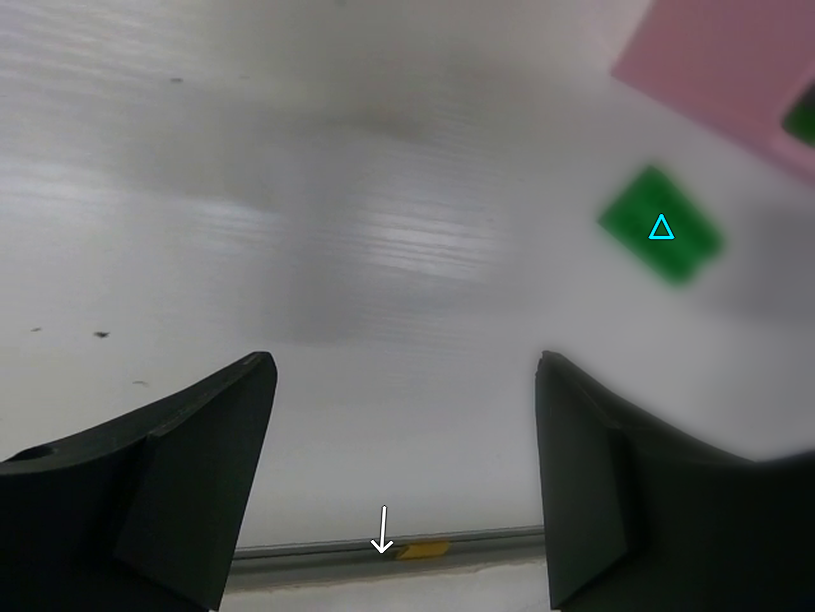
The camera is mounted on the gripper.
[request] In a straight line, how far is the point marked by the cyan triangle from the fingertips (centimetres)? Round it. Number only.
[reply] 15
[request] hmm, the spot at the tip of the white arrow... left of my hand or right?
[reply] left
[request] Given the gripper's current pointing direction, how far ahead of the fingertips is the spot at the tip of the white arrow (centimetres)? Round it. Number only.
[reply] 1
